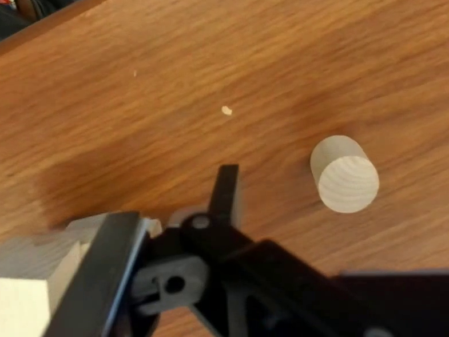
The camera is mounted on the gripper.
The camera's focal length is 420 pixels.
[request] What's the distance from my viewpoint to the block at [341, 166]?
[reply] 19.1 cm.
[request] Could a parallel gripper set to 4 cm close around the block at [341, 166]?
[reply] Yes.
